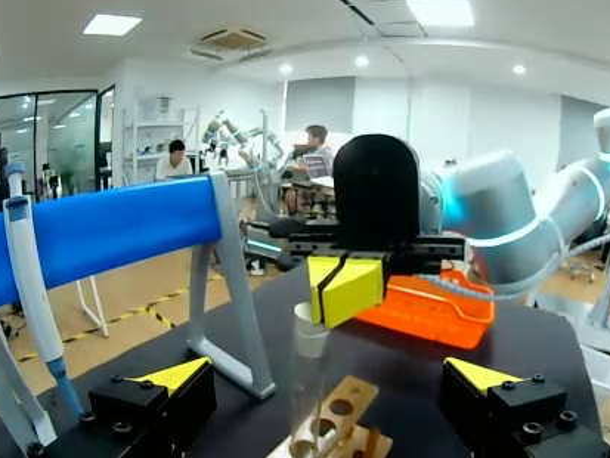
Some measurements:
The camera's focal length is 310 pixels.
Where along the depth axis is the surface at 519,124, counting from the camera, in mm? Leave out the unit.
4002
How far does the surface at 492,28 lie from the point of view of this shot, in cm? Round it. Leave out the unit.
242
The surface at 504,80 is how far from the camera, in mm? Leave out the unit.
3844
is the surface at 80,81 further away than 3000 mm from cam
yep
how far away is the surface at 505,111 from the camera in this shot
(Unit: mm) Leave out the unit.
4072
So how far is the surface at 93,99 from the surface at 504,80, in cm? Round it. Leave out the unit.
707
